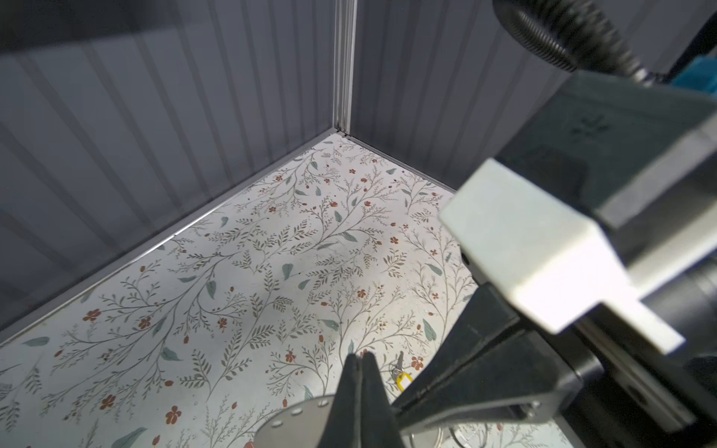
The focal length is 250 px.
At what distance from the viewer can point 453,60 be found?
1.709 ft

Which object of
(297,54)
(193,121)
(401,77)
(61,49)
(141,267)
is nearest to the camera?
(61,49)

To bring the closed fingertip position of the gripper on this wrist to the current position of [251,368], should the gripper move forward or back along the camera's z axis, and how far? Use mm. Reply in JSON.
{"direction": "forward", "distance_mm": 246}

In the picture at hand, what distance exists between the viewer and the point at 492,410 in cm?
12.6

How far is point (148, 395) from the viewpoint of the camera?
0.312 meters

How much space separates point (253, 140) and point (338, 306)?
394 mm

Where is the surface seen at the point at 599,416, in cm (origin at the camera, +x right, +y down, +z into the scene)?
(9.9, 7.4, 10.3)

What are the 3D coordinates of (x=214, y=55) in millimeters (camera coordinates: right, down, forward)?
(-241, -263, 419)

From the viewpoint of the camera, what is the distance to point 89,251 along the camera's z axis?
0.403m

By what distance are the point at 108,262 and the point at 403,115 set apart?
26.64 inches

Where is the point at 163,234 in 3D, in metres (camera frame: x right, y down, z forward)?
(-0.360, 0.017, 0.463)

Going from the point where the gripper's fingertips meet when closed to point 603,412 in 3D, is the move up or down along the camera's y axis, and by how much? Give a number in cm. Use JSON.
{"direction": "down", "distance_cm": 2.0}

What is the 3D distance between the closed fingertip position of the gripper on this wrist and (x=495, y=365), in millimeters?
57

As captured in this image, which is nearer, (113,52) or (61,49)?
(61,49)

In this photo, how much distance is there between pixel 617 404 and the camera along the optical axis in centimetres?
9.6

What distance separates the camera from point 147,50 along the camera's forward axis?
34.8 cm

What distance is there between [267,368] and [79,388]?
223 millimetres

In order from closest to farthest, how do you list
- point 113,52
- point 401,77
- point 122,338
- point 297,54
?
point 113,52 < point 122,338 < point 297,54 < point 401,77

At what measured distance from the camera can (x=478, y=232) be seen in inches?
2.36

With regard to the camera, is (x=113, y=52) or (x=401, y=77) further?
(x=401, y=77)

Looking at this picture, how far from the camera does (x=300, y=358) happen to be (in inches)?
13.96

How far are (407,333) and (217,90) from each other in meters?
0.506

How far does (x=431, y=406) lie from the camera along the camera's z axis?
112mm

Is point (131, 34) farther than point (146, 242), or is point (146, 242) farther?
point (146, 242)

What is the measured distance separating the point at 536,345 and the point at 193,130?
543 millimetres

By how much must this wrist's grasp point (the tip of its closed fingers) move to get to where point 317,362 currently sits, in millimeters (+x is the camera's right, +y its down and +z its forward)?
(-58, 131, 259)

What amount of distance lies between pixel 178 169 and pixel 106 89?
0.147m
